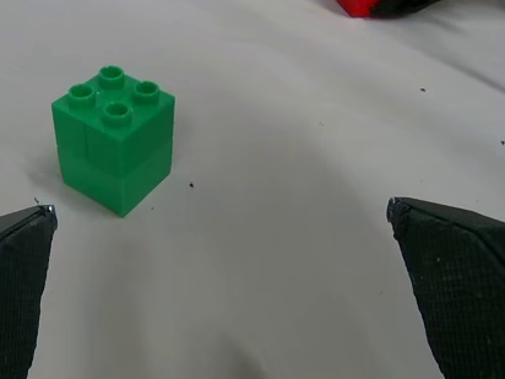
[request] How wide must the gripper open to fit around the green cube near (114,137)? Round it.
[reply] 5 centimeters
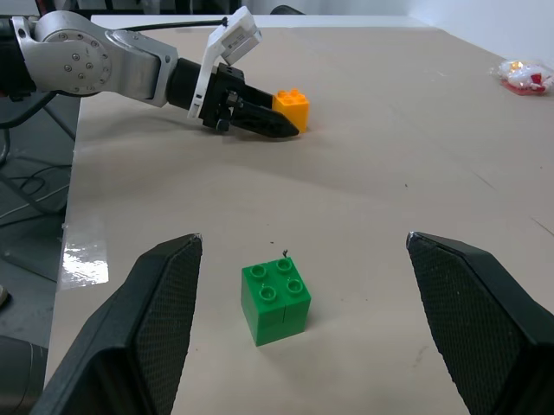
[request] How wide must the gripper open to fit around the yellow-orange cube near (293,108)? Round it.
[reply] 4 centimeters
